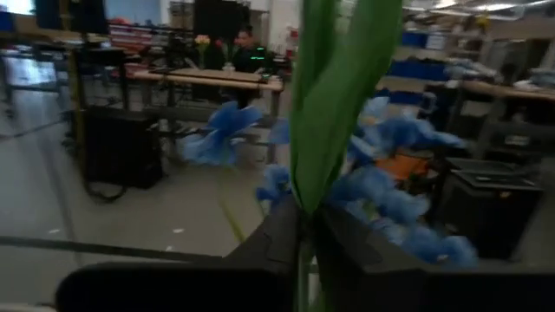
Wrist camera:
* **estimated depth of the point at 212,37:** 288cm
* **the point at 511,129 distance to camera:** 278cm
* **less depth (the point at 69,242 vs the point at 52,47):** the point at 69,242
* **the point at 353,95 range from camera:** 9cm
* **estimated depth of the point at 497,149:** 296cm
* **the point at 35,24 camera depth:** 242cm
